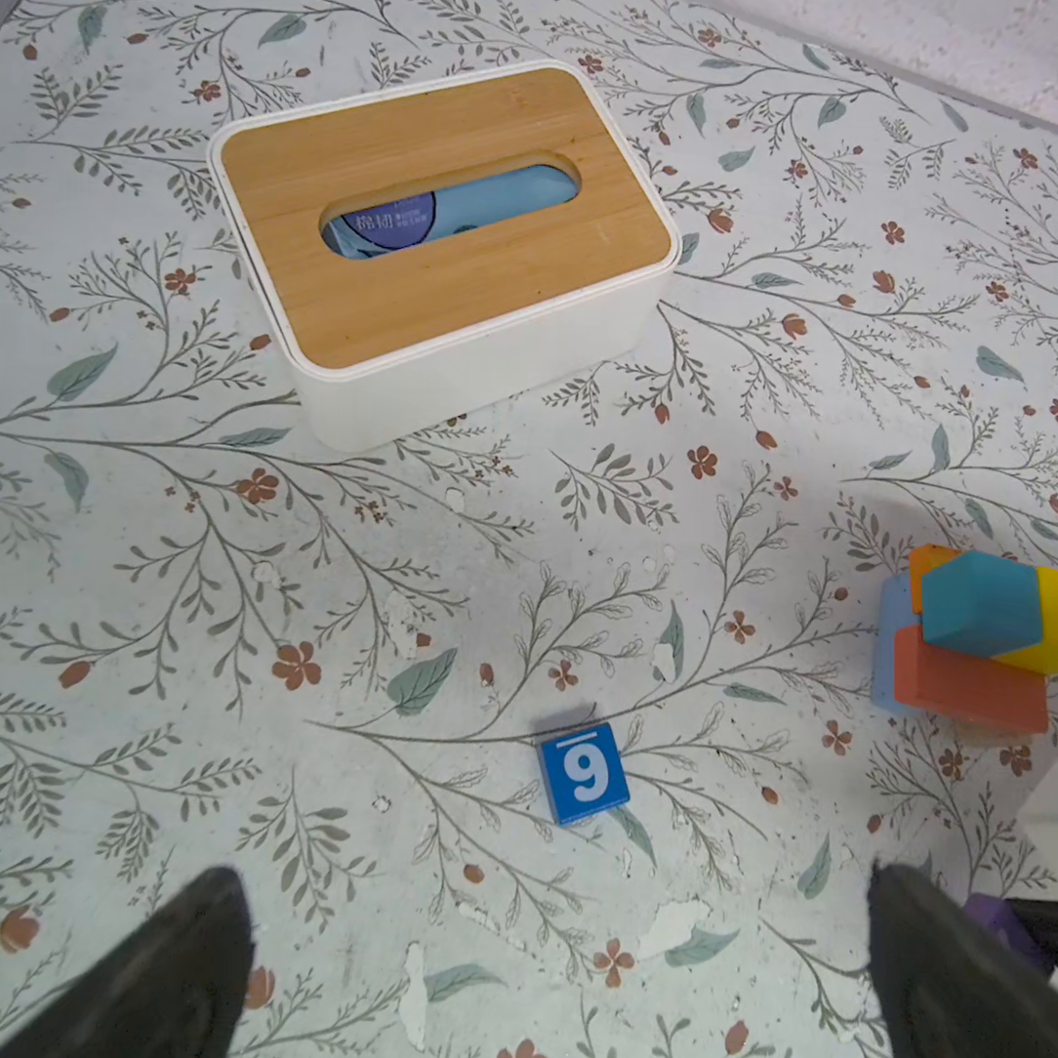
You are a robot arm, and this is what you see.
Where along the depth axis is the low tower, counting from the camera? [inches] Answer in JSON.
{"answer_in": 10.1}
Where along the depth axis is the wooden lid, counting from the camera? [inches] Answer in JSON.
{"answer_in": 10.7}
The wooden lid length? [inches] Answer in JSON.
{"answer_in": 6.6}
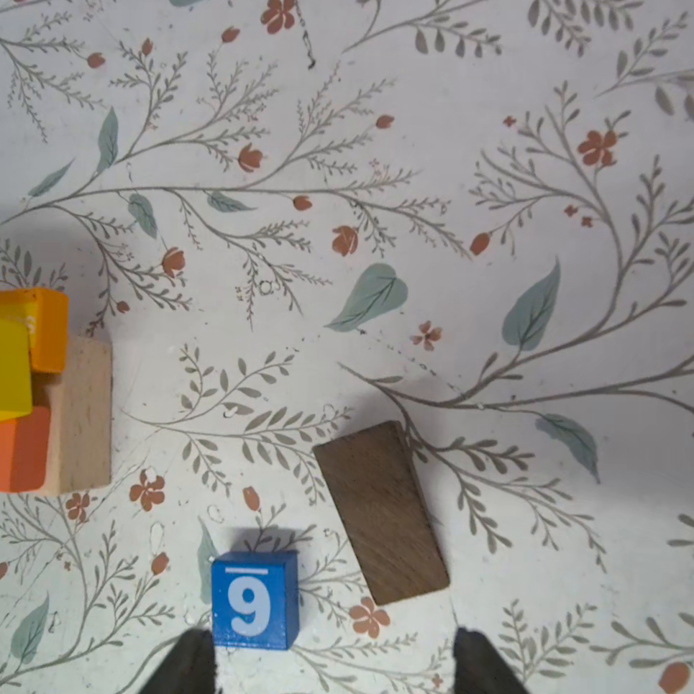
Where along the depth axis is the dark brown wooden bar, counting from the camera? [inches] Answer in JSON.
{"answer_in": 6.7}
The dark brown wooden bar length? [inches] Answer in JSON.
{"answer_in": 2.5}
